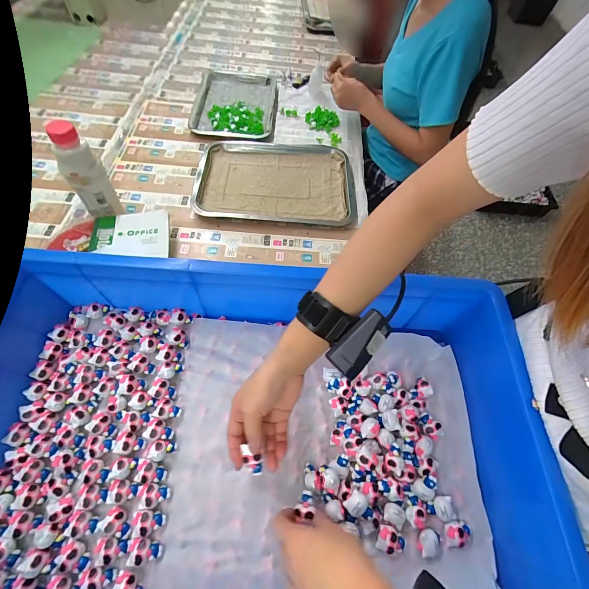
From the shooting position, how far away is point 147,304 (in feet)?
1.628

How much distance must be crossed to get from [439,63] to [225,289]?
2.128 feet

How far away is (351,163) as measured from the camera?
32.48 inches

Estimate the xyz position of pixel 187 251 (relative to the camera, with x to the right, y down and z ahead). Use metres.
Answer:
(-0.216, -0.087, 0.638)

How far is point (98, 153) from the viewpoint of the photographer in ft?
2.617

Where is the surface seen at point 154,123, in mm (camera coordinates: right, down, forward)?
(-386, -470, 866)

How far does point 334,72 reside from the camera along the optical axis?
84.7 centimetres

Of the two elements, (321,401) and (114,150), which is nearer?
(321,401)

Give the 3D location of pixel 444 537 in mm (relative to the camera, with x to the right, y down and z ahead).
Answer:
(181, 293, 379)

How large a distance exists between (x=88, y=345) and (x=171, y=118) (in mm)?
707

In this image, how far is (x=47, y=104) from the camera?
88.6cm

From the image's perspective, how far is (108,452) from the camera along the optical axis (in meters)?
0.393

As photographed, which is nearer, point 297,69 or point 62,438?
point 62,438

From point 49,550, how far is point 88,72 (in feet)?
4.077

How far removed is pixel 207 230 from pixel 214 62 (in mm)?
771

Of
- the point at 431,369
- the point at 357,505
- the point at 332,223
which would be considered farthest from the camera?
the point at 332,223

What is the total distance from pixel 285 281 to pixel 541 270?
1851 millimetres

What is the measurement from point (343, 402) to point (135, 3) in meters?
1.557

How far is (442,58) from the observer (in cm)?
63.9

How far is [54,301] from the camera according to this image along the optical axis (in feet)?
1.560

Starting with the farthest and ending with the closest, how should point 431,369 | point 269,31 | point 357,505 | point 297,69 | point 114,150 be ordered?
1. point 269,31
2. point 297,69
3. point 114,150
4. point 431,369
5. point 357,505

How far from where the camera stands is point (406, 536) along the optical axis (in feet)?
1.231
